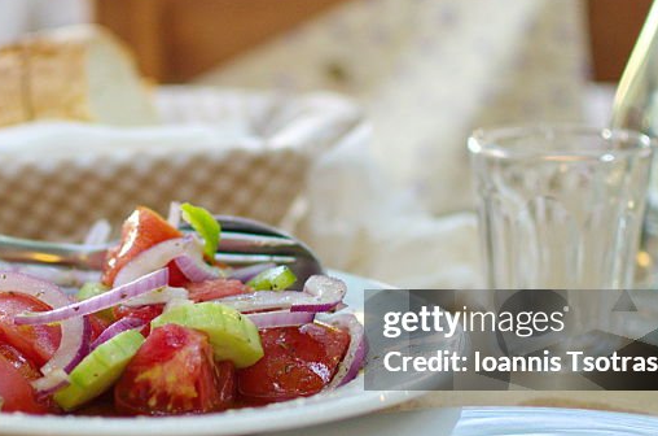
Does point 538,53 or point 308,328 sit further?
point 538,53

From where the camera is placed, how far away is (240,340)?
1.73 ft

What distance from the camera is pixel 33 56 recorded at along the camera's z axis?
3.45 feet

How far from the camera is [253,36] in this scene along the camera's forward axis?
5.23 ft

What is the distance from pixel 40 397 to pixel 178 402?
2.2 inches

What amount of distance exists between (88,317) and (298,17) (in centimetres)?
110

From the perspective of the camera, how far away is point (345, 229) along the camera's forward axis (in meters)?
0.97

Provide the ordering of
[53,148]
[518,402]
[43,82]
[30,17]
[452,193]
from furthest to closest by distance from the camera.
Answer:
1. [30,17]
2. [452,193]
3. [43,82]
4. [53,148]
5. [518,402]

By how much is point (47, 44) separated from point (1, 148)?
0.78ft

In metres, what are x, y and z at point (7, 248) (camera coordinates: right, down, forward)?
(-0.17, 0.02, 0.72)

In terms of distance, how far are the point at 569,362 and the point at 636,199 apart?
0.36 feet

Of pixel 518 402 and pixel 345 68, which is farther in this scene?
pixel 345 68

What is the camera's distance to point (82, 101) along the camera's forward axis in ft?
3.31

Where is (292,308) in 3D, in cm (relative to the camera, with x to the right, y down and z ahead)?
(-2, 4, 57)

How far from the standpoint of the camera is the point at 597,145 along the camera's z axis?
78 cm

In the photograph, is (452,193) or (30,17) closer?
(452,193)

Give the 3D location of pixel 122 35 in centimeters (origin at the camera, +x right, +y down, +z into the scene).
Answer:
(-23, -20, 152)

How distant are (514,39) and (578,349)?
3.20 ft

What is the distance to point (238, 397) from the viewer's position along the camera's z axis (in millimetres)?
551

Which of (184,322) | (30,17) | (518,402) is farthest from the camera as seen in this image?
(30,17)

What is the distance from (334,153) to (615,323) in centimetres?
29

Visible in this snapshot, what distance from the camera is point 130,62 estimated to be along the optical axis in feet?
3.53

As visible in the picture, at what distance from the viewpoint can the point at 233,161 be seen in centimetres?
86
